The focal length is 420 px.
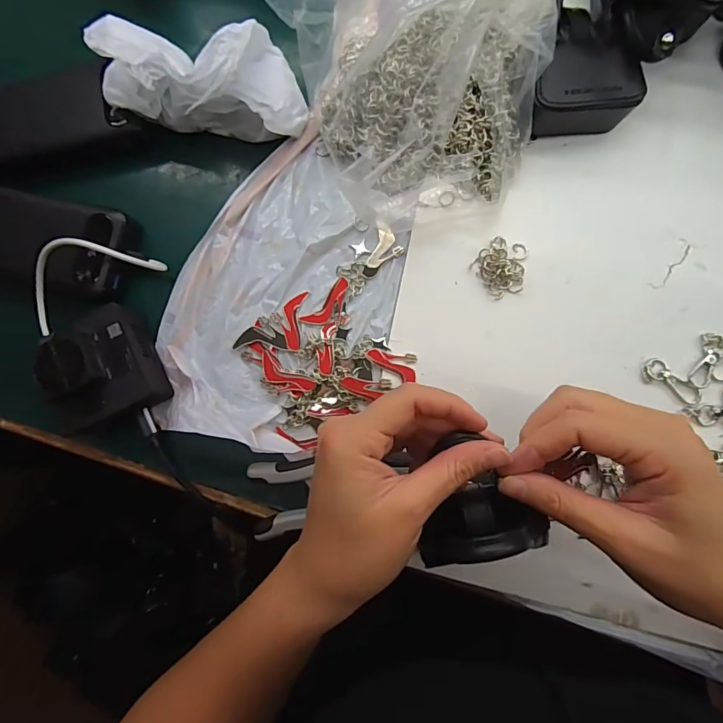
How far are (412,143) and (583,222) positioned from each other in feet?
0.463

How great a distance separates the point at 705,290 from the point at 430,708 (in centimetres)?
33.0

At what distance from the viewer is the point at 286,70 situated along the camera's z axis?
30.8 centimetres

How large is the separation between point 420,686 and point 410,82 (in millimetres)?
402

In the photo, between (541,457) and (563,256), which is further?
(563,256)

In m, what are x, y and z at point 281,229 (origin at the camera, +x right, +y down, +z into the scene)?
(-0.065, -0.106, 0.329)

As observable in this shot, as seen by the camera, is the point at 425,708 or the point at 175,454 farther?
the point at 175,454

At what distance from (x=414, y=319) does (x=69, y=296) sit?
0.263 m

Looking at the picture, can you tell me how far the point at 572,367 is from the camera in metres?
0.301

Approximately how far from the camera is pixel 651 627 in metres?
0.284

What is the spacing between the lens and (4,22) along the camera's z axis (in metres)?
0.388

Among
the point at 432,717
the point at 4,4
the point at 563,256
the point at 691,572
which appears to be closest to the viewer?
the point at 691,572

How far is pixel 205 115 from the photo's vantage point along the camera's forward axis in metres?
0.317

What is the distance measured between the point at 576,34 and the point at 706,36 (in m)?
0.115

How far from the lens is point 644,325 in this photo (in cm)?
29.8

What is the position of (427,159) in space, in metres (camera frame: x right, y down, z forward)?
(0.049, -0.154, 0.310)

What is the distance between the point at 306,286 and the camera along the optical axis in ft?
1.057

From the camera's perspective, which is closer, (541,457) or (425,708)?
(541,457)

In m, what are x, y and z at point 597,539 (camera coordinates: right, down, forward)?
(0.105, 0.079, 0.190)

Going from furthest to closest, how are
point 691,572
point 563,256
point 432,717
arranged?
point 563,256 > point 432,717 > point 691,572

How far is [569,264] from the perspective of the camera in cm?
30.7

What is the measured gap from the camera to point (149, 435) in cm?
31.3

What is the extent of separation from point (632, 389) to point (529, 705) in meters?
0.211
